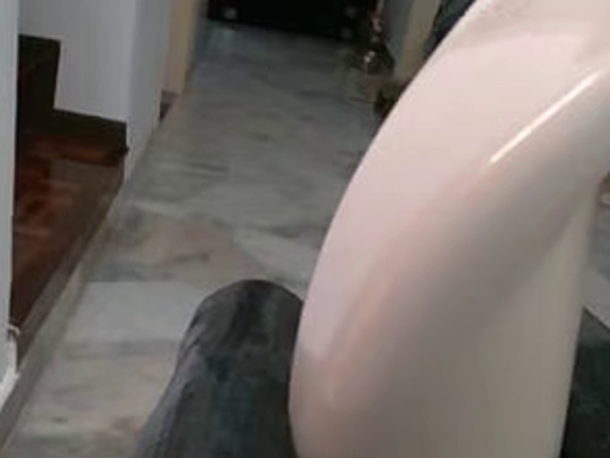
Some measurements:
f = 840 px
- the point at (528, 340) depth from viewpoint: 57mm.
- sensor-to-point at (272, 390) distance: 67mm.
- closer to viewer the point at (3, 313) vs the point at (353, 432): The point at (353, 432).
